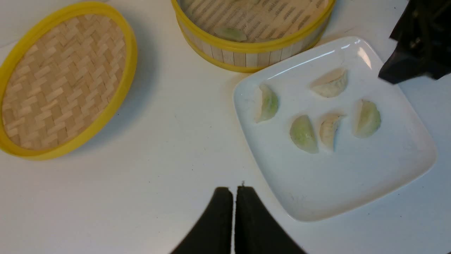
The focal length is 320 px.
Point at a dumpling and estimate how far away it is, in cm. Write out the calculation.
Pixel: (305, 133)
Edge pixels: (297, 118), (308, 152)
Size in the image = sqrt((308 - 297)^2 + (152 - 118)^2) = 36 px
Physical size: about 5.2 cm
Depth = focal length * physical size / size in the image = 320 * 5.2 / 36 = 46.2 cm
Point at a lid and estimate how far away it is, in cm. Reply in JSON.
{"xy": [66, 81], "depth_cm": 50.5}
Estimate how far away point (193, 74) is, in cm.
51.6
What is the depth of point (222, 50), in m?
0.46
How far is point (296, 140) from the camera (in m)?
0.45
